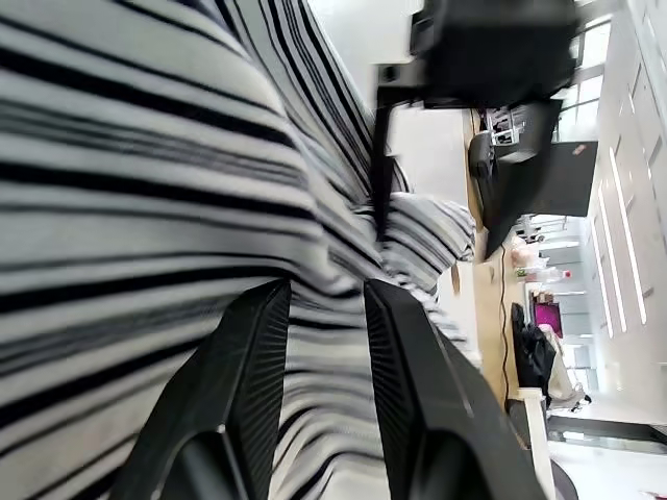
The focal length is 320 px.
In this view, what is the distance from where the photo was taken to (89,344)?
0.244 ft

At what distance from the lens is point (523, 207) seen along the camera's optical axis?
0.160m

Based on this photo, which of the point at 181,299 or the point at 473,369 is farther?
the point at 181,299

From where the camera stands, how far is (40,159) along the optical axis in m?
0.071

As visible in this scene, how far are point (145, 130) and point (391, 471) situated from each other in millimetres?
95

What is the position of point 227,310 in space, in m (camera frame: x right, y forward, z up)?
(-0.027, 0.083, -0.011)

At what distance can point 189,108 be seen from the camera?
3.13 inches

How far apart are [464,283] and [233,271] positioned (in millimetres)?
388

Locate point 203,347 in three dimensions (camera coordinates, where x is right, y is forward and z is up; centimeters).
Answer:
(-2.7, 6.8, -1.7)

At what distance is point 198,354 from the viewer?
66 millimetres

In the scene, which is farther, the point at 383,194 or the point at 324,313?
the point at 383,194

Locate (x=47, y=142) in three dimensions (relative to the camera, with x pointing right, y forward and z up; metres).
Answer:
(-0.065, 0.071, 0.029)

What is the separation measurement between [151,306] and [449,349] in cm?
7.2

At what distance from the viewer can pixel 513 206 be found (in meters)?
0.162

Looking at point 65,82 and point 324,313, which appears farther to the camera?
point 324,313

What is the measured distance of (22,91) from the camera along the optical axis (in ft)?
0.224

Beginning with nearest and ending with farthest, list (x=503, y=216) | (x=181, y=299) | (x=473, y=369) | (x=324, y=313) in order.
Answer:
(x=473, y=369) → (x=181, y=299) → (x=324, y=313) → (x=503, y=216)

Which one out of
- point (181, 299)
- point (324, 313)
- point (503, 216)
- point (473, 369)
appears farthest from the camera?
point (503, 216)

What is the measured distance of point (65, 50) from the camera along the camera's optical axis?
72mm

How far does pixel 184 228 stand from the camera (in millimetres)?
82

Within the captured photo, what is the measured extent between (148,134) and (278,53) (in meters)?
0.085

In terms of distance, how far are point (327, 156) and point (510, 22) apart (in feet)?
0.287

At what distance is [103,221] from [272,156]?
46 millimetres
